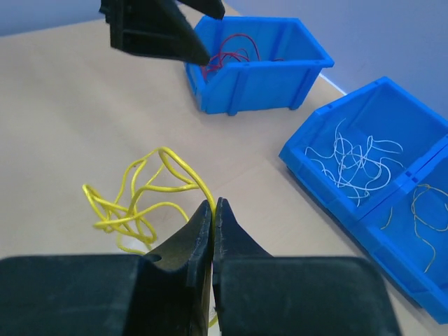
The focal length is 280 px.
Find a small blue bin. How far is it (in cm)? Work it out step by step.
Position in the image: (264, 84)
Endpoints: (185, 65), (332, 65)
Span in pixels = 332 − 185 = 147 px
Actual span ≈ 26.5 cm
Distance = focal length × actual span / span in pixels = 280 × 26.5 / 147 = 50.5 cm
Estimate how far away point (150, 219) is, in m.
0.377
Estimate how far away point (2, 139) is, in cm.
40.5
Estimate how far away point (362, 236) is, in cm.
37.5
